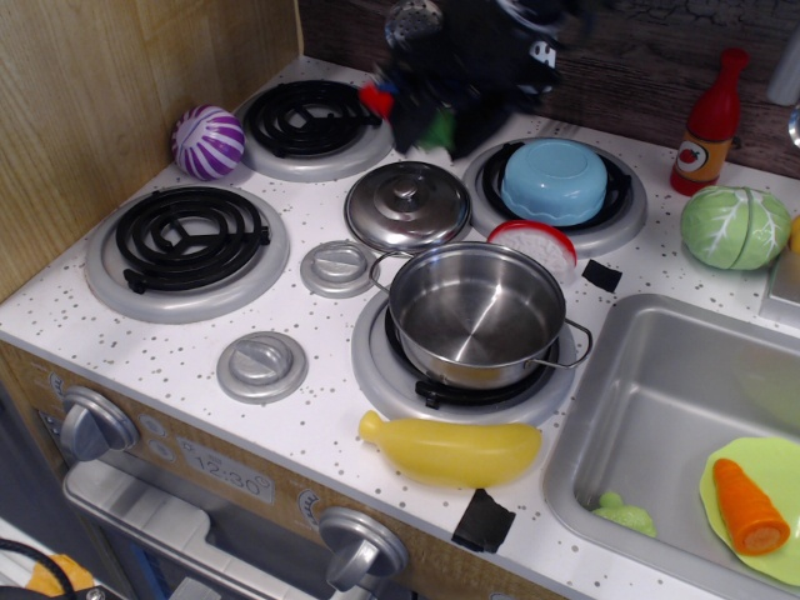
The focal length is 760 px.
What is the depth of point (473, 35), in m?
0.371
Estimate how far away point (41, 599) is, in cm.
26.0
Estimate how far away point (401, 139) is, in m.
0.413
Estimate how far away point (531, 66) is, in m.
0.408
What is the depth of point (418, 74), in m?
0.385
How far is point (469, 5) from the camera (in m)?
0.374
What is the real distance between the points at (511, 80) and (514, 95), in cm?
1.8
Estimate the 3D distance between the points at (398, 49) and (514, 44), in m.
0.056
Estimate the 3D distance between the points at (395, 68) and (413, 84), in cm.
1.6
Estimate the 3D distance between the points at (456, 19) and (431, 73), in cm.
2.9
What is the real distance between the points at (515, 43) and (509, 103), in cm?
4.8
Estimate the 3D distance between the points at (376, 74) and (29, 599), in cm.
27.5
